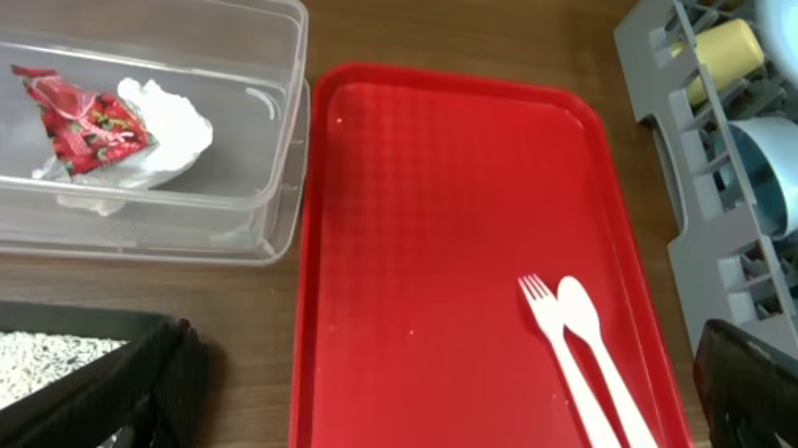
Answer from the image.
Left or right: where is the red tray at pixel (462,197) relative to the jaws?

right

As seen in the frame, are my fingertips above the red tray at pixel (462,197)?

no

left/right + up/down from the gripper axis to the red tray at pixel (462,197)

right: 1.2 centimeters; down: 15.9 centimeters

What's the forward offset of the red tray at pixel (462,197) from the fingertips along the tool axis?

33.3 centimeters

